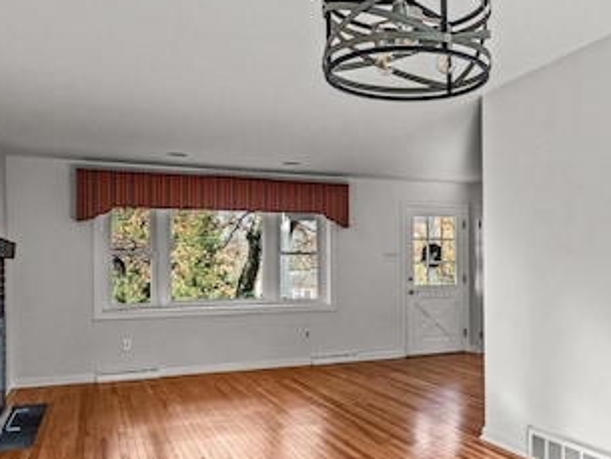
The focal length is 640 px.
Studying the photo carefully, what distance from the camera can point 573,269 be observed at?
11.2 feet

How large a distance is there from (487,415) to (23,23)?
3.50m

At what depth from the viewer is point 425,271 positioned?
850cm

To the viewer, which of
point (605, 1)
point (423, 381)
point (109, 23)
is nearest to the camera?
point (605, 1)

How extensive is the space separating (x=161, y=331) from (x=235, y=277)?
1.04 m

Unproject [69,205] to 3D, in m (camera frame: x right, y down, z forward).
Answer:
(-2.39, -0.22, 7.29)

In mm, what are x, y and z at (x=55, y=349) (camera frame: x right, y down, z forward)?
(-2508, 1262, 7113)

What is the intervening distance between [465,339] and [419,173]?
246 cm

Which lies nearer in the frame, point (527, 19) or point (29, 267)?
point (527, 19)

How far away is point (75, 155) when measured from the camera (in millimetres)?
7095

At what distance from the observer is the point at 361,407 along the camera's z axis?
5.33 m

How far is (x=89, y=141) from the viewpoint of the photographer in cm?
634

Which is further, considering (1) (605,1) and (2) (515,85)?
(2) (515,85)

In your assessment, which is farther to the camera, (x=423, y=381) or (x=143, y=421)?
(x=423, y=381)

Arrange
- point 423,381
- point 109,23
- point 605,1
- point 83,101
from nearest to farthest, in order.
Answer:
point 605,1, point 109,23, point 83,101, point 423,381

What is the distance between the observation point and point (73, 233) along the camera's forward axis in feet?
23.8

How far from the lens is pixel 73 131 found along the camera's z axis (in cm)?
596

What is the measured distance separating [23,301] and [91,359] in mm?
872

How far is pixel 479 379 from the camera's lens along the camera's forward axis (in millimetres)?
6409

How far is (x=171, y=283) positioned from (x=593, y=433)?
5346 mm

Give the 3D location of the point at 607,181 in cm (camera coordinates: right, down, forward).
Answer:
(159, -26, 318)

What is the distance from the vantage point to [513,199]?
4.00 meters

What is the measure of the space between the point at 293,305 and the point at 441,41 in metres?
6.43
